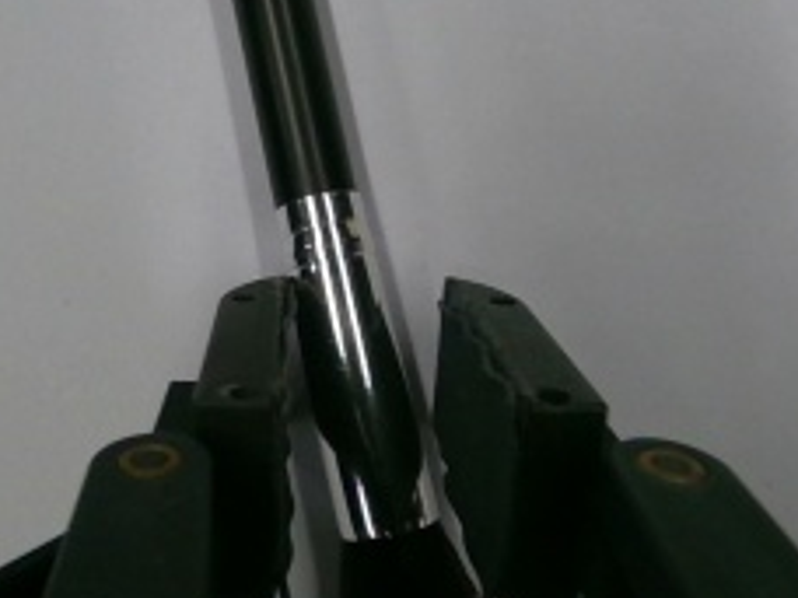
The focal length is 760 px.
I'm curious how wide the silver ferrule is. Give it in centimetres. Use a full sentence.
A grasp on the silver ferrule requires a jaw opening of about 1 cm.

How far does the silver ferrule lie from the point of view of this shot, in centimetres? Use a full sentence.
The distance between the camera and the silver ferrule comes out to 9 cm.

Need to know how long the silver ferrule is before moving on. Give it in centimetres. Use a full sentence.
Based on the photo, the length of the silver ferrule is estimated at 4 cm.

